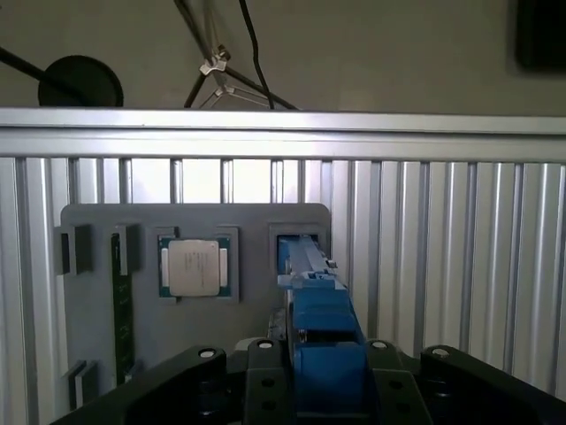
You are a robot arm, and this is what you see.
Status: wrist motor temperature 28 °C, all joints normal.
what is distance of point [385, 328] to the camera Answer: 291 mm, roughly.
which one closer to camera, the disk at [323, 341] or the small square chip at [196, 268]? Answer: That would be the disk.
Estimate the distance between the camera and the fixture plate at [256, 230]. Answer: Maybe 275 mm.
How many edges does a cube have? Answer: 12 edges
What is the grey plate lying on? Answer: A grooved silver metal surface
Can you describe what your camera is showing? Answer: My blue gripper reaches over a grey plate that holds a square silver chip and a thin green board, on a grooved metal surface with a round black object and thin rods behind it.
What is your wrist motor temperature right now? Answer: 28 °C
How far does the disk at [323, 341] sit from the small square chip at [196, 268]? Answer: roughly 169 mm
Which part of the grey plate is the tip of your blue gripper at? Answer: The square recess on the right
